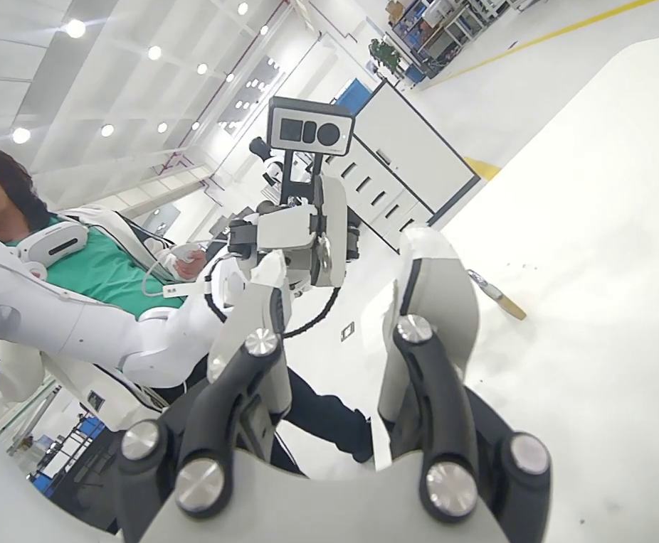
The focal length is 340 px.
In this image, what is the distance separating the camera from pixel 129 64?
3.870 m

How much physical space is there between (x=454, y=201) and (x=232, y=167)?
4191mm

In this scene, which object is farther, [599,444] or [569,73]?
[569,73]

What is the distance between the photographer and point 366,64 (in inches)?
217.38

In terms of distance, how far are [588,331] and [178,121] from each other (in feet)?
21.929

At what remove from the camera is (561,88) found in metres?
2.161

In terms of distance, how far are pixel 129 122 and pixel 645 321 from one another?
5910 millimetres

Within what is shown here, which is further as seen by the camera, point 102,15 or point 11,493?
point 102,15

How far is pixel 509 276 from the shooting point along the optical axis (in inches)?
15.61

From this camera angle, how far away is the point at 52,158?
12.819 feet

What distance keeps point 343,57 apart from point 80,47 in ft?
12.841

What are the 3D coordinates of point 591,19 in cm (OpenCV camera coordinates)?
(206.7, -197.1, 247.6)

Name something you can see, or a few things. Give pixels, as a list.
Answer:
- key (324, 250)

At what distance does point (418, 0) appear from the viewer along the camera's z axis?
15.977 feet

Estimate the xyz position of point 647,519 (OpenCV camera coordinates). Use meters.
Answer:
(0.171, 0.133, 0.175)

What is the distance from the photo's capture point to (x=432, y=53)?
5.301m

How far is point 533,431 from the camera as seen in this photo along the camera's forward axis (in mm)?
262

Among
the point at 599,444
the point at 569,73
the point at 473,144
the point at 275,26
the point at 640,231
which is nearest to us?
the point at 599,444
